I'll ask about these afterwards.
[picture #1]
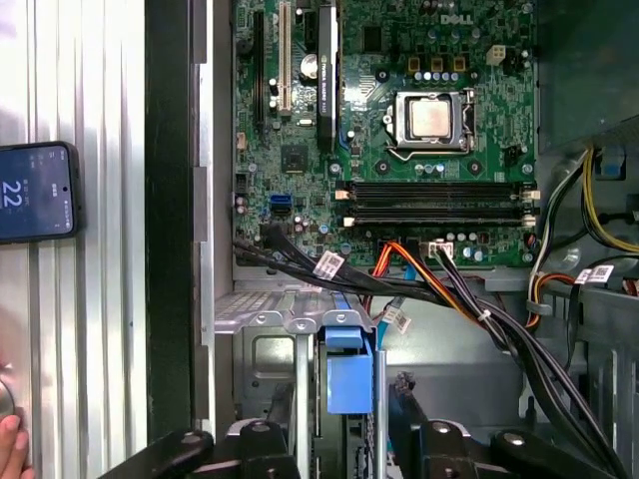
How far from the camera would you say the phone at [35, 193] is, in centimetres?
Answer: 31.9
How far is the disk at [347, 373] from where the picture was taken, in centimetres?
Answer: 17.9
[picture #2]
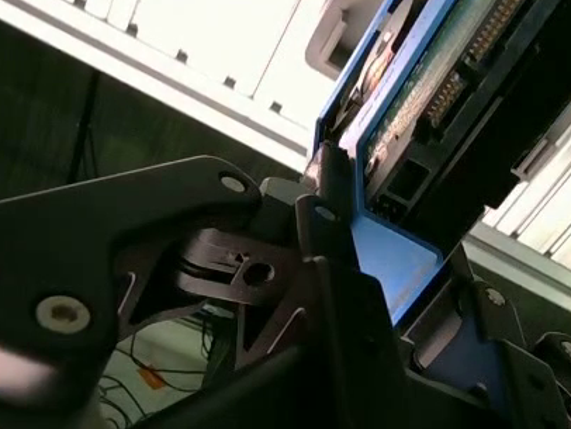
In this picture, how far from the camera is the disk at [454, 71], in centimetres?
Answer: 12.2
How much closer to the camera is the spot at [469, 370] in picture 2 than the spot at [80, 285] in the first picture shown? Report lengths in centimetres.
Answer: 22.7
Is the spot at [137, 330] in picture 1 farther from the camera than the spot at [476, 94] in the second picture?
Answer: yep
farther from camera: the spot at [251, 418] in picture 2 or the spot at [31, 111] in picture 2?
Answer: spot at [31, 111] in picture 2
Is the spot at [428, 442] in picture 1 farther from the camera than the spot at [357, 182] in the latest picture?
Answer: nope
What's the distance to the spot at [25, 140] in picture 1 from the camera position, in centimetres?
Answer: 33.2
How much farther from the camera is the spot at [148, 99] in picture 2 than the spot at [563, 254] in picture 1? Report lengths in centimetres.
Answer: 97.0
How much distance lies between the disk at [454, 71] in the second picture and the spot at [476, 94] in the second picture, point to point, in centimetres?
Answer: 0.7
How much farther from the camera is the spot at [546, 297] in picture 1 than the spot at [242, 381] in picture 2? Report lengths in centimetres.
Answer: 21.7
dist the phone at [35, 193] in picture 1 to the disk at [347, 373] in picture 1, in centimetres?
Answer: 29.9
